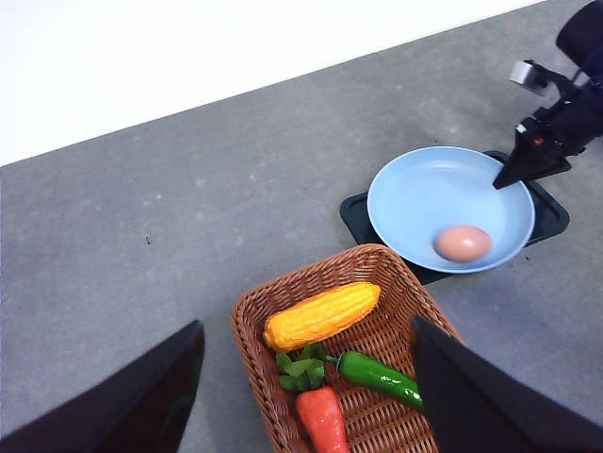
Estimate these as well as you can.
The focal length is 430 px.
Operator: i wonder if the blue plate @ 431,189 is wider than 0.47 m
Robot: nope
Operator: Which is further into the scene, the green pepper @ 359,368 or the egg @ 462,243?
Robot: the egg
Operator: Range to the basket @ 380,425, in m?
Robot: 0.421 m
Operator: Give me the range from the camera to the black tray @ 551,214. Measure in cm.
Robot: 58.5 cm
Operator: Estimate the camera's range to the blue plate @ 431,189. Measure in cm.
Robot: 62.7 cm
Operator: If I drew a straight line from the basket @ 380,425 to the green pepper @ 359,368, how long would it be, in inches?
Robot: 2.3 in
